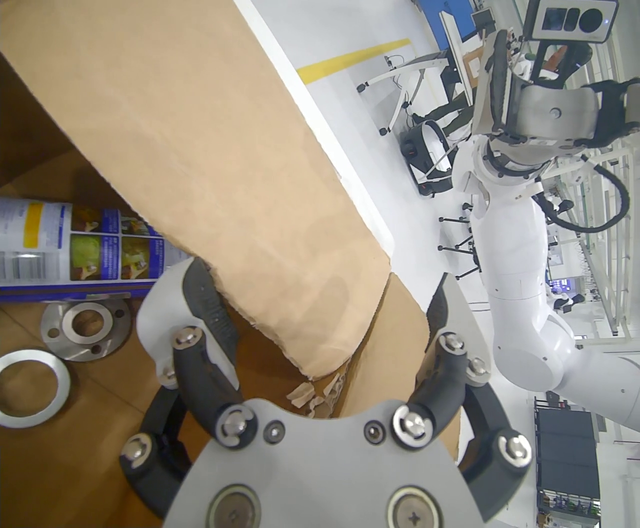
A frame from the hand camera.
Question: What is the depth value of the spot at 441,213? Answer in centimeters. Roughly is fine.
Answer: Approximately 288 centimeters

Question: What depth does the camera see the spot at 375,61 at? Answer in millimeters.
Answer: Approximately 2342 millimeters

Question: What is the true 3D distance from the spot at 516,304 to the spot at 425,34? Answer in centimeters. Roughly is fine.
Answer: Approximately 625 centimeters

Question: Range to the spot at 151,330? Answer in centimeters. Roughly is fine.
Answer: Approximately 8 centimeters

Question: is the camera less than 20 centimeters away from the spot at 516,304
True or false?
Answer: False

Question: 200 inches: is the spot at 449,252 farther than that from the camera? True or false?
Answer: False

